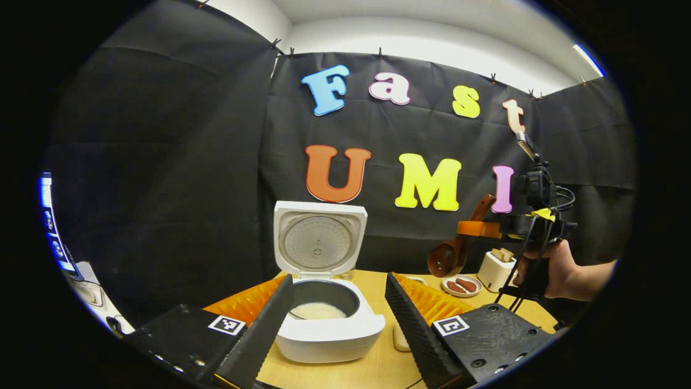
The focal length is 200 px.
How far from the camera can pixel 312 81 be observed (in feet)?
2.973

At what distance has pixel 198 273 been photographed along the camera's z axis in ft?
1.954

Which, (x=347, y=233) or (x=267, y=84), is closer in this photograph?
(x=347, y=233)

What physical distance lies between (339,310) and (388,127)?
0.880m

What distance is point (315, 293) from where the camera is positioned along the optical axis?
48.4 cm

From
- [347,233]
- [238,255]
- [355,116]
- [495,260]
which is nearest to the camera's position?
[347,233]

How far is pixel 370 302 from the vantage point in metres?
0.561

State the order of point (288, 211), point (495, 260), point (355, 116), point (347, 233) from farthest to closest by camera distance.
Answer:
point (355, 116) > point (495, 260) > point (347, 233) > point (288, 211)

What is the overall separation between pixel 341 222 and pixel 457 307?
1.296 feet

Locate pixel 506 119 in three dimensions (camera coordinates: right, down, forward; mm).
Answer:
(914, -473, 774)

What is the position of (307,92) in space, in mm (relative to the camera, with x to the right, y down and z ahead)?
(-205, -615, 915)

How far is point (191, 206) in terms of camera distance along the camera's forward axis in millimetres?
592

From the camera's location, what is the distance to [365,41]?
0.874 m

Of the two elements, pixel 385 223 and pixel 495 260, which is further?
pixel 385 223

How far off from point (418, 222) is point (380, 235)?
0.192m

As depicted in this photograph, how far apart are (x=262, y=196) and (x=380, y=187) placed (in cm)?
57.6

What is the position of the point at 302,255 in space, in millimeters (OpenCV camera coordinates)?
(-111, 182, 489)

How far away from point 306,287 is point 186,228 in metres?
0.525

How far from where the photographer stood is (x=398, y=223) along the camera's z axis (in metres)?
0.892

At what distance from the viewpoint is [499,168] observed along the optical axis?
81.0 cm

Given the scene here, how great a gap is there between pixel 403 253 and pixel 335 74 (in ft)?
3.658

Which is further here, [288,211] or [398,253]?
[398,253]

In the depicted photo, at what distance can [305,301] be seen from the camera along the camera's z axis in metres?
0.465
